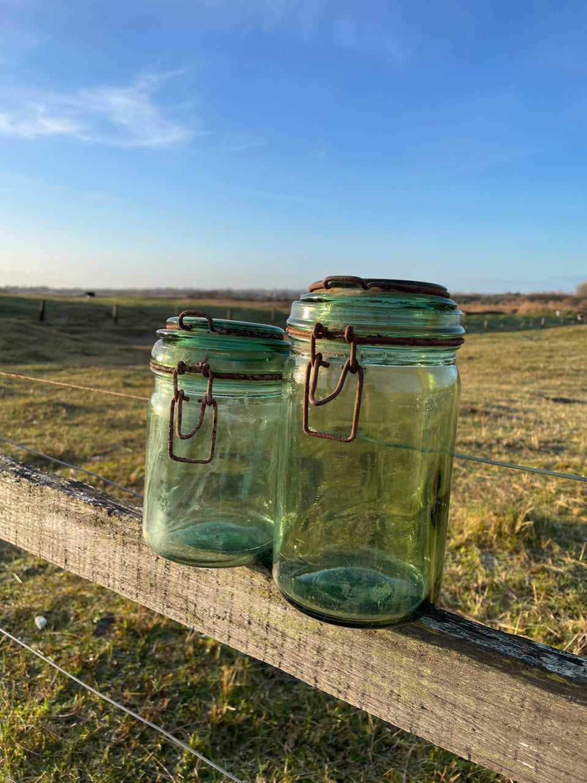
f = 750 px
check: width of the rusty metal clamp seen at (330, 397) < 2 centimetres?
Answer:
nope
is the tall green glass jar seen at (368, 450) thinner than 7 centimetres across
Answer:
nope
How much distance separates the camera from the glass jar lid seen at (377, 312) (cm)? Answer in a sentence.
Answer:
It's roughly 40.8 centimetres from the lens.
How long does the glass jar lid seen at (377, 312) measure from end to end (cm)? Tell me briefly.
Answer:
Around 9.3 centimetres long.
